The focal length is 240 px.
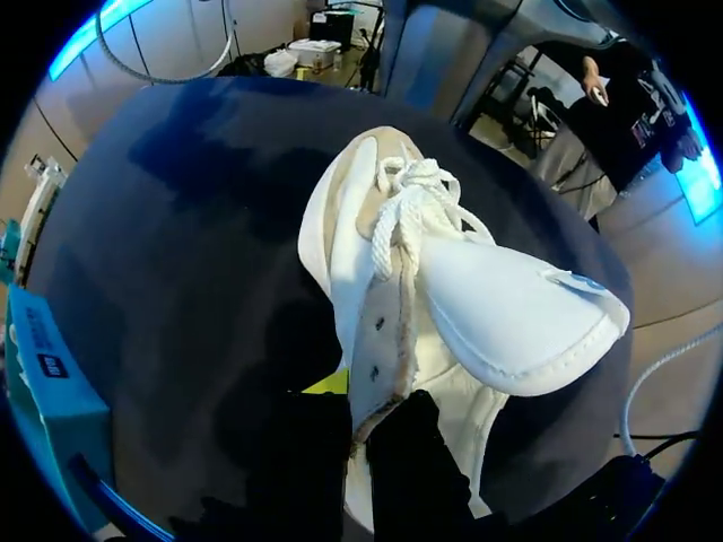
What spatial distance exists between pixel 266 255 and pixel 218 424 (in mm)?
191

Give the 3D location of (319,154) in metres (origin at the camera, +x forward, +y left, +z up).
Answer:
(0.285, 0.053, 0.163)

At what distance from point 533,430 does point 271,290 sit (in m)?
0.391

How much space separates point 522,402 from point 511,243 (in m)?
0.220

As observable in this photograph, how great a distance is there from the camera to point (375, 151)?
0.138 meters

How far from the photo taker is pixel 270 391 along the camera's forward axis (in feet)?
0.662

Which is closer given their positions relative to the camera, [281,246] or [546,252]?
[281,246]

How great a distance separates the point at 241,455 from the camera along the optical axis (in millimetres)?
175

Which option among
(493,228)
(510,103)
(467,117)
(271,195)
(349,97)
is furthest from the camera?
(510,103)

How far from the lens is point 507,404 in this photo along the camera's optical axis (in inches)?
8.76

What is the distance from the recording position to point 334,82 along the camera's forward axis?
1512 millimetres

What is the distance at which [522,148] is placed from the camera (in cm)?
155.0

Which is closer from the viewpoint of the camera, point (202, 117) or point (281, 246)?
point (281, 246)

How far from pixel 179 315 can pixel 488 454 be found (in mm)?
401

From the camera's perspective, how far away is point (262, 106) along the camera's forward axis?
30.7 centimetres

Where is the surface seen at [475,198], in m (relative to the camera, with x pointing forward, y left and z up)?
(0.298, -0.164, 0.112)

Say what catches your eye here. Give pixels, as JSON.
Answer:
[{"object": "collar", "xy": [365, 384]}, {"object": "shoe", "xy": [429, 261]}]

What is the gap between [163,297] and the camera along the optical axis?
209 millimetres
